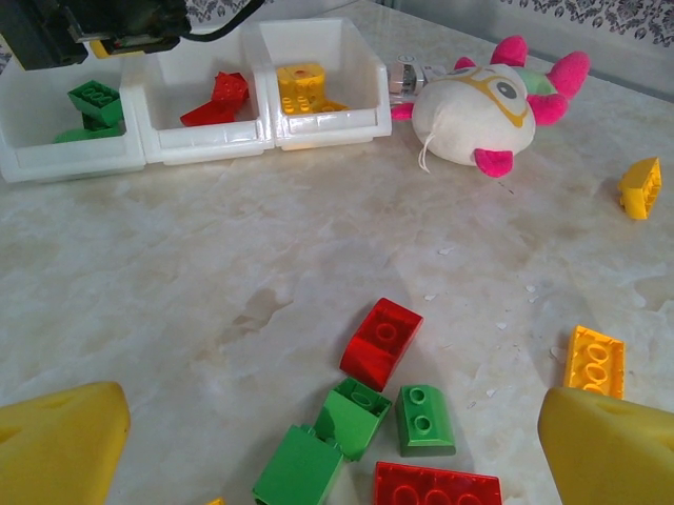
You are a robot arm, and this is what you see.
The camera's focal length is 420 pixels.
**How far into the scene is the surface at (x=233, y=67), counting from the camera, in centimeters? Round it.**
Maybe 50 centimeters.

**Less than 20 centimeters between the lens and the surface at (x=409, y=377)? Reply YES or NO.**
NO

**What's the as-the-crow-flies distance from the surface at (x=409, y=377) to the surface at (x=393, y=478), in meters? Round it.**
Roughly 0.07 meters.

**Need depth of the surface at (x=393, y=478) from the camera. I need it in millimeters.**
That's 215 millimeters.

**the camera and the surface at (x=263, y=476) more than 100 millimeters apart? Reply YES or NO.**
YES

